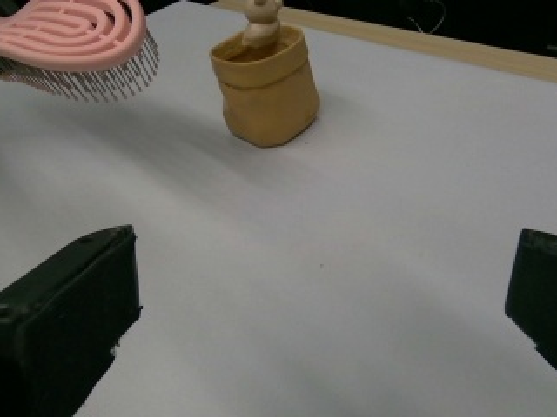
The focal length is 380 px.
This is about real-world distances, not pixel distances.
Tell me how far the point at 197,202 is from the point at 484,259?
0.20 metres

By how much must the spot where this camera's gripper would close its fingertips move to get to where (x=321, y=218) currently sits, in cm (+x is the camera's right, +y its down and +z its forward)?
(1.9, 0.0, 14.9)

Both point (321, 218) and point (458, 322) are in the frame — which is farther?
point (321, 218)

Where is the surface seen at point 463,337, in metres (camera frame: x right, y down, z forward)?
(0.095, 0.066, 0.191)

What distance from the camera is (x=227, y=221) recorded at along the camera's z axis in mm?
272

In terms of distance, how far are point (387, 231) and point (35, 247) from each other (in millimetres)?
252

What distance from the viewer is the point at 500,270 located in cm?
21.5

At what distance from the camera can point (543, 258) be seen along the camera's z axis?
77 millimetres

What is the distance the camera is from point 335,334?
0.663 feet

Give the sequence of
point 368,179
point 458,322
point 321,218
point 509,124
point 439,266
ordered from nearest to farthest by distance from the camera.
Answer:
point 458,322 → point 439,266 → point 321,218 → point 368,179 → point 509,124

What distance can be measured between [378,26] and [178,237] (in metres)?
0.44

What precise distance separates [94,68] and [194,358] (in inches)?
6.33

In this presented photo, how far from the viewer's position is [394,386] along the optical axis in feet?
0.59

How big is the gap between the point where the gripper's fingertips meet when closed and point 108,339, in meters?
0.06

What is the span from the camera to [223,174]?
1.013ft

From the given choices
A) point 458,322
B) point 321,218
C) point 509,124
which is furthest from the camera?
point 509,124

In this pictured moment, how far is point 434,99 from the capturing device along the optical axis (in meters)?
0.35

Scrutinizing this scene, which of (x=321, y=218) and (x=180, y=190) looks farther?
(x=180, y=190)

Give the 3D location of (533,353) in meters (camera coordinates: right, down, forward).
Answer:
(0.124, 0.071, 0.182)

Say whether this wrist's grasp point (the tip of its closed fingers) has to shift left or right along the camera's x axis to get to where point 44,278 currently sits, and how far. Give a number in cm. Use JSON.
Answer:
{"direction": "left", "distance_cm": 5.1}

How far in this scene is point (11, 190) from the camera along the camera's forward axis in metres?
0.33

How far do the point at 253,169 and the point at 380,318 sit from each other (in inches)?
6.22

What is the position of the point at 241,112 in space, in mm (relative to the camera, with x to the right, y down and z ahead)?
(-30, -78, 305)

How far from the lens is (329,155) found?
0.31 m

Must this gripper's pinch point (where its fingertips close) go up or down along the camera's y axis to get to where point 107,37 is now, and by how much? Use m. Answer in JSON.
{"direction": "up", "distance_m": 0.096}

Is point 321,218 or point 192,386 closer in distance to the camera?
point 192,386

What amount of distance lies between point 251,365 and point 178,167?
0.19 metres
